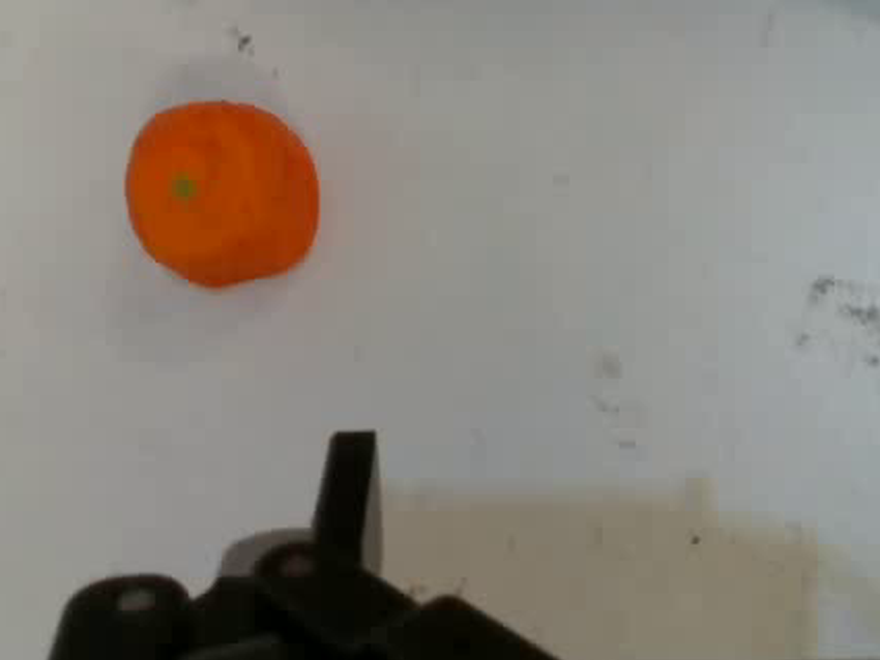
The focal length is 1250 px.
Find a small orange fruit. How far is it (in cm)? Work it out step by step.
Position in the image: (220, 174)
Opposite edges: (127, 194), (317, 194)
Apparent size = 317 - 127 = 190 px
Real size ≈ 6.4 cm
Distance from the camera = focal length × real size / apparent size = 1250 × 6.4 / 190 = 42.1 cm
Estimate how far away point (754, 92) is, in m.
0.41
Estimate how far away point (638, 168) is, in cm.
41.9
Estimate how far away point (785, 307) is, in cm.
40.1
